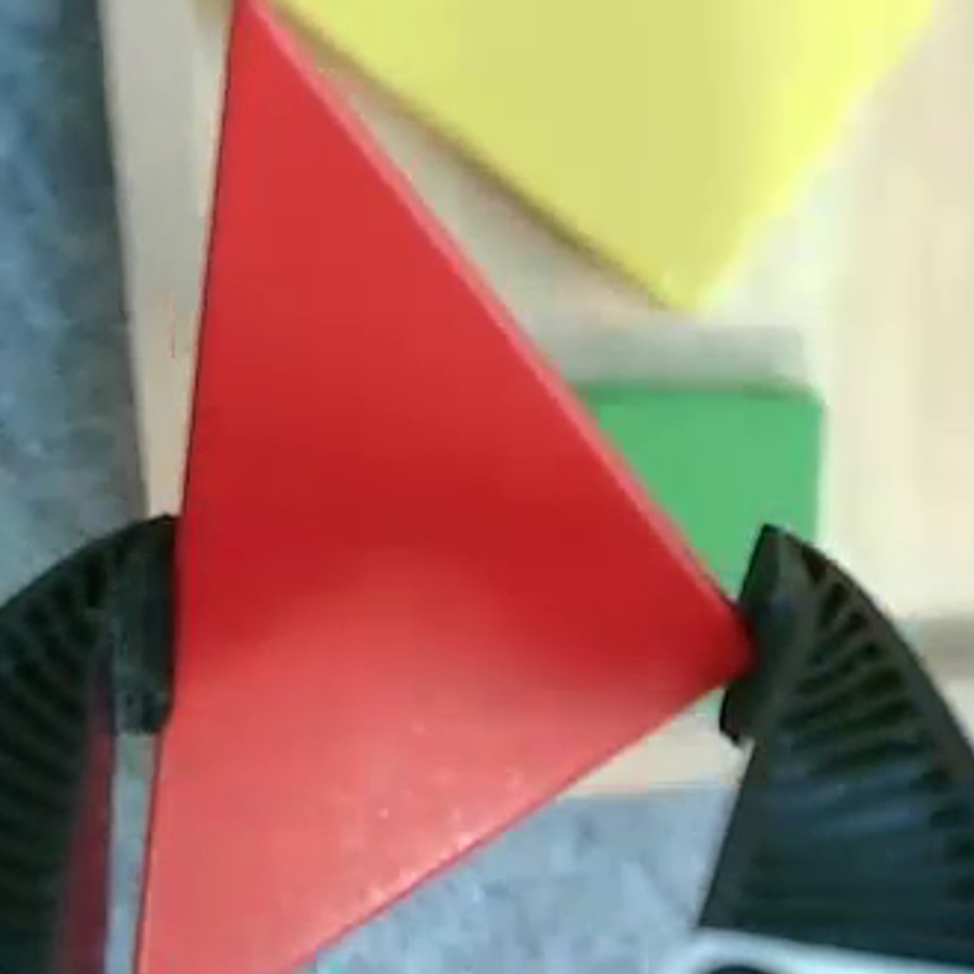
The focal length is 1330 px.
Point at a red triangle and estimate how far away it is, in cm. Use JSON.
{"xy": [439, 605], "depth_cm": 10.8}
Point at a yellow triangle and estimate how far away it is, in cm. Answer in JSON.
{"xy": [649, 31], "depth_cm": 14.6}
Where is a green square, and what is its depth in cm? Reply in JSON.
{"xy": [726, 457], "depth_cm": 15.1}
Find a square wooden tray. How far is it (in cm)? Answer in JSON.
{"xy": [972, 288], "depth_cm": 16.1}
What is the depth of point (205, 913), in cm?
11.8
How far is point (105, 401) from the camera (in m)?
0.155
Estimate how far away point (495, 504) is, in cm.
10.6
